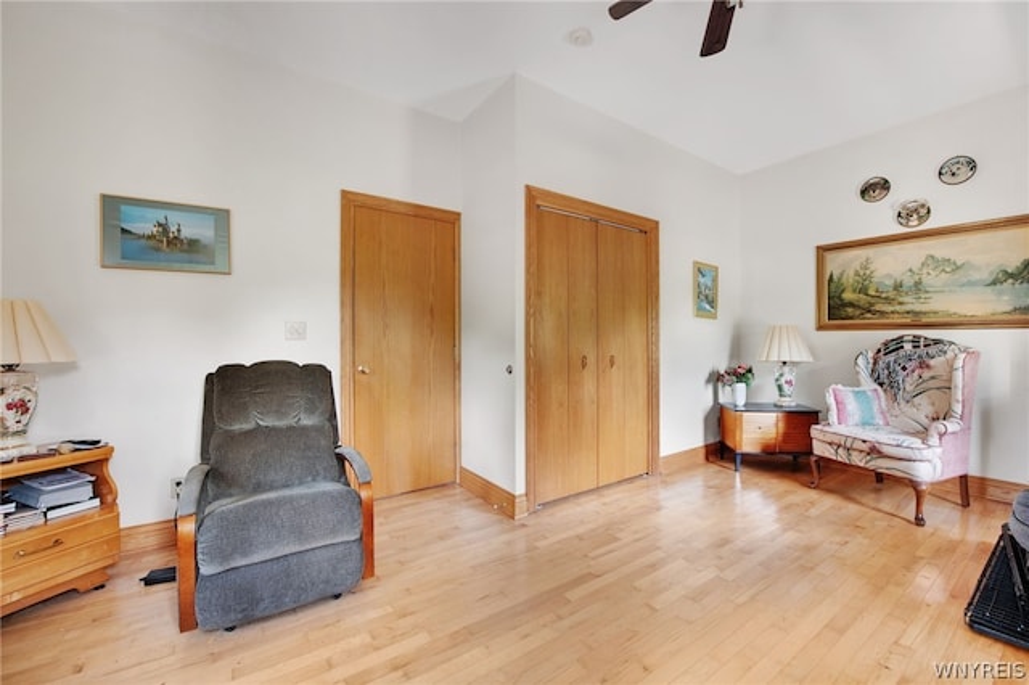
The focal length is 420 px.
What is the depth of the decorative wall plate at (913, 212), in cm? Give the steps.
Edge pixels: (895, 214), (931, 214)
Real size ≈ 28.4 cm
Apparent size = 931 - 895 = 36 px
Distance from the camera = focal length * real size / apparent size = 420 * 28.4 / 36 = 331.3 cm
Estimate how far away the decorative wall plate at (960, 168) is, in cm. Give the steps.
Edge pixels: (937, 170), (977, 170)
Real size ≈ 29.2 cm
Apparent size = 977 - 937 = 40 px
Distance from the camera = focal length * real size / apparent size = 420 * 29.2 / 40 = 306.6 cm
